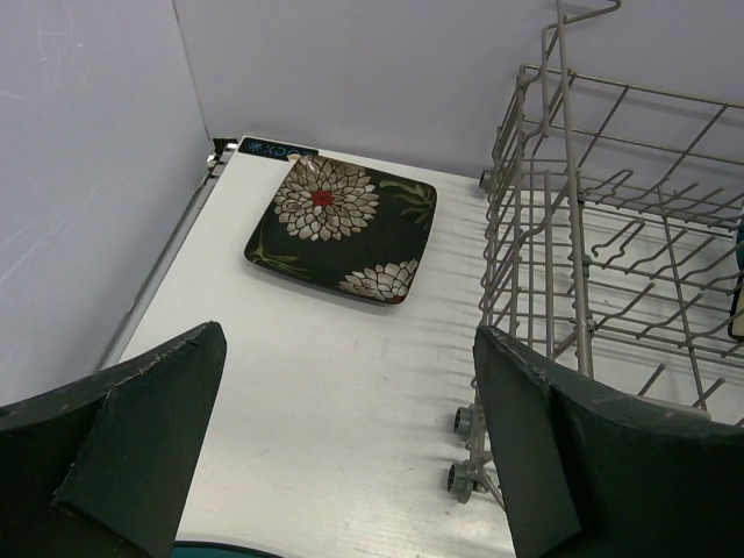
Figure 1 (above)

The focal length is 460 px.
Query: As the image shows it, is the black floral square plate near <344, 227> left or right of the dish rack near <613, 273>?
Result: left
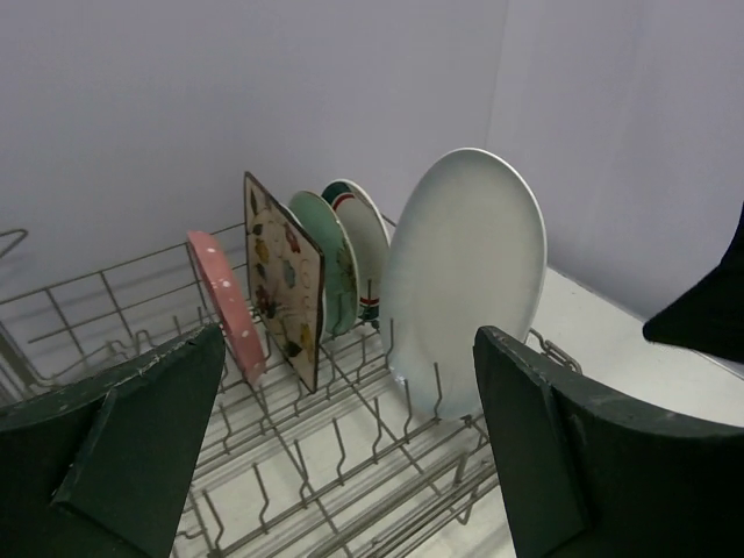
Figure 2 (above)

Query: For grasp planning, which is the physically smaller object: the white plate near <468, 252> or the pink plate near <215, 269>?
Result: pink plate
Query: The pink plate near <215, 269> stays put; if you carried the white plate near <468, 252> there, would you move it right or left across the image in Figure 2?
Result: left
